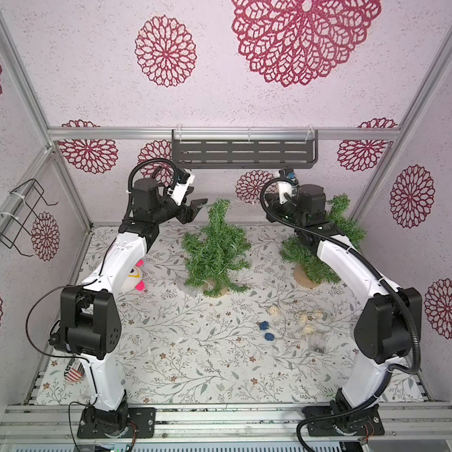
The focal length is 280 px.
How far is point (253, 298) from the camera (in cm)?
100.4
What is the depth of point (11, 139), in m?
0.795
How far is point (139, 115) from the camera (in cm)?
91.2
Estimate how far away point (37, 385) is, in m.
0.832
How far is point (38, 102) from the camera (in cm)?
87.1
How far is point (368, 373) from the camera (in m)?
0.558
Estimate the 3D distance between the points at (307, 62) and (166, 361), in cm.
97.3
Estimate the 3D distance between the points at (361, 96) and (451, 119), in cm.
24.9
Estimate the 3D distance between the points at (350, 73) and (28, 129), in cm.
99.9
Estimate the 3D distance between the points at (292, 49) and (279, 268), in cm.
70.1
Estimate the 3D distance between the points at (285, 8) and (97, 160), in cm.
74.5
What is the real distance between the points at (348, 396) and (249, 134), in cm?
80.6
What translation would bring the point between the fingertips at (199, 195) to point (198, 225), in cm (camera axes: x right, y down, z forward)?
0.0, 9.2, -3.1
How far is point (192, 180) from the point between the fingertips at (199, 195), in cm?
10.8
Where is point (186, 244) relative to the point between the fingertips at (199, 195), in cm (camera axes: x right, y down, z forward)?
-3.9, 14.7, 1.1
